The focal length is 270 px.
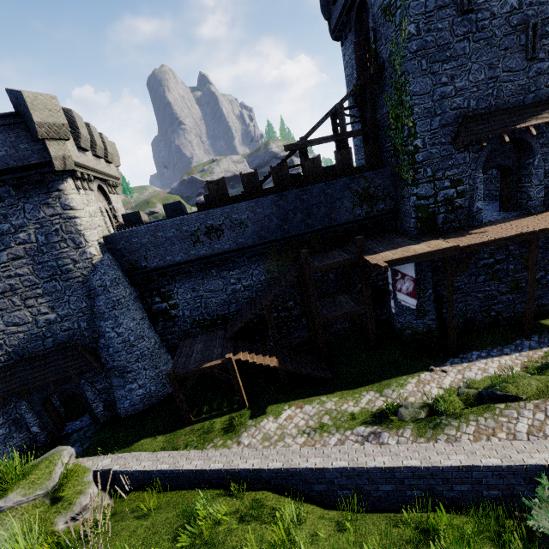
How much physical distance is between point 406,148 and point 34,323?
22.0 metres

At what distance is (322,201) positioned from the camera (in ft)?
54.7

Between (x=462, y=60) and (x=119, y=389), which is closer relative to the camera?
(x=462, y=60)

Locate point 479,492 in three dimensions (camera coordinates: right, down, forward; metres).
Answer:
(4.30, 4.57, 5.75)

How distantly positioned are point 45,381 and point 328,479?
15.7 meters

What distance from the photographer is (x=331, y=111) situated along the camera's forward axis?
54.6 feet

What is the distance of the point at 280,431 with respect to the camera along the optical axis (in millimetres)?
12531

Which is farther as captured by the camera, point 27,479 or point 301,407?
point 301,407

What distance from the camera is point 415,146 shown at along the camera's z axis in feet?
47.2

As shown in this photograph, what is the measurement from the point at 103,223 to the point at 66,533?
15133 millimetres

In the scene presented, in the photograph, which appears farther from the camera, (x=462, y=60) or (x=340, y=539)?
(x=462, y=60)

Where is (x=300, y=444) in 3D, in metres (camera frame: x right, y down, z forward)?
(1.11, 7.25, 11.69)

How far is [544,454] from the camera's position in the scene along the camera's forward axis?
5438 millimetres

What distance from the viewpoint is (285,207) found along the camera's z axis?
16.5 metres

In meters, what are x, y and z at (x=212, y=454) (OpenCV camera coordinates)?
(-1.61, 4.65, 7.11)

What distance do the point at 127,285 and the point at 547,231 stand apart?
2177 cm

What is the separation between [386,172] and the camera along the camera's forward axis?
16.6 m

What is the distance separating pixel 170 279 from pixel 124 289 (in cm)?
268

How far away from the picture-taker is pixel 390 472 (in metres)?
5.92

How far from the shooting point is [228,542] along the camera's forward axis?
17.0 feet

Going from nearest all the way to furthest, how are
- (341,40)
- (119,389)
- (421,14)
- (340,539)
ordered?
(340,539)
(421,14)
(119,389)
(341,40)

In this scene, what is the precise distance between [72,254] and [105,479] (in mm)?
11194

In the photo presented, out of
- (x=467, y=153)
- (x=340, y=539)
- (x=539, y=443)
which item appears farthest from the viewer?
(x=467, y=153)
